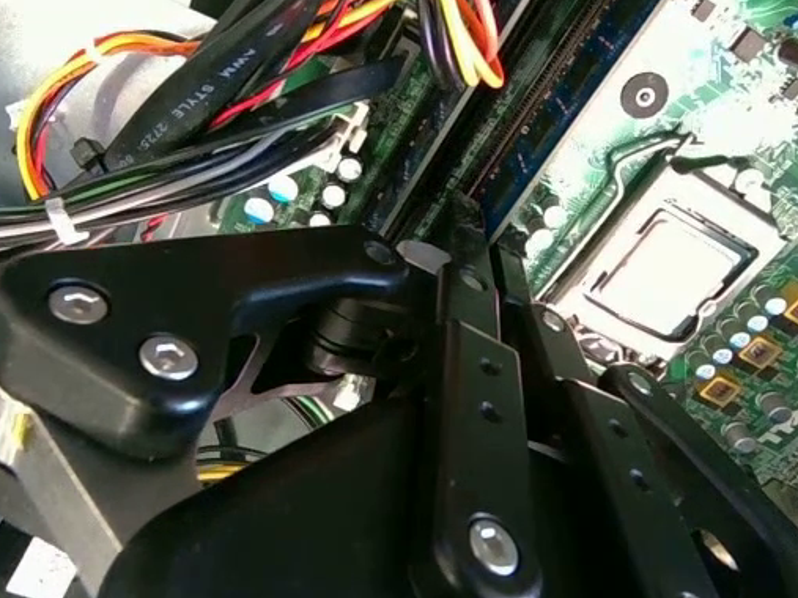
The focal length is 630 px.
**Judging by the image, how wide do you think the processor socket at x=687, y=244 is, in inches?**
2.1

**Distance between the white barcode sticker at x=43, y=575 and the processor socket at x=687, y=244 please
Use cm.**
17.3

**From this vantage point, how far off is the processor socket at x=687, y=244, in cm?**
17.4

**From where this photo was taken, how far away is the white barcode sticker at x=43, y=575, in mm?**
124

